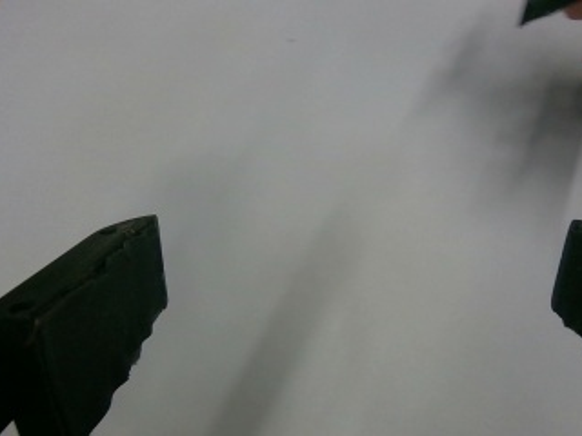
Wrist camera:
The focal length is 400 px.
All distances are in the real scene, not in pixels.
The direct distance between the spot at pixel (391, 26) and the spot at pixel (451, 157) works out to 132 mm.
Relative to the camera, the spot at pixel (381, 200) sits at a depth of 262 mm.
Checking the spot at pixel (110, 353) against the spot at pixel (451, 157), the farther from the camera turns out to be the spot at pixel (451, 157).
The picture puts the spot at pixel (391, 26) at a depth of 329 mm.
